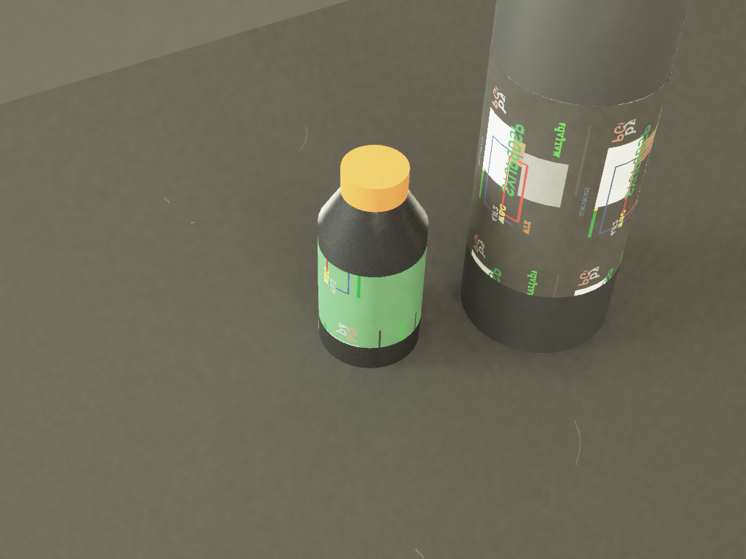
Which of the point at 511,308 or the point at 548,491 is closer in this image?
the point at 548,491

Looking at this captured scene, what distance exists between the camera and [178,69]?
2.281 ft

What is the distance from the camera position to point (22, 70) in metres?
2.02

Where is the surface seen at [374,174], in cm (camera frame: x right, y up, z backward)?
(0.1, 4.5, -46.3)

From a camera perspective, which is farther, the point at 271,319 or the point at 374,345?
the point at 271,319

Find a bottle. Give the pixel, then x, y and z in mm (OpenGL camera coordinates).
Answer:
(371,260), at (0, 8, -472)

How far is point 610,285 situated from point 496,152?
100 millimetres

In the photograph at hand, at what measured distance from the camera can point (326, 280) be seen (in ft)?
1.63

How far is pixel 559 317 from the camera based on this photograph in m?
0.52

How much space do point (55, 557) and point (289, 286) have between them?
0.18 meters

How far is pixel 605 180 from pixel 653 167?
0.20m

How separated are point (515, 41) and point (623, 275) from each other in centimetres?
19.1

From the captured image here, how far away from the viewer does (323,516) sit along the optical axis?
0.47m

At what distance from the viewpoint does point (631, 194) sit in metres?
0.48

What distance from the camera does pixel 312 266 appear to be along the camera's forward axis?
0.57 metres

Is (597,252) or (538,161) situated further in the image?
(597,252)

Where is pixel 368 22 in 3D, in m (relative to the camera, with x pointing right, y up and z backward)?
(-0.003, 0.177, -0.741)

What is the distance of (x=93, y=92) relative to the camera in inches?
26.57
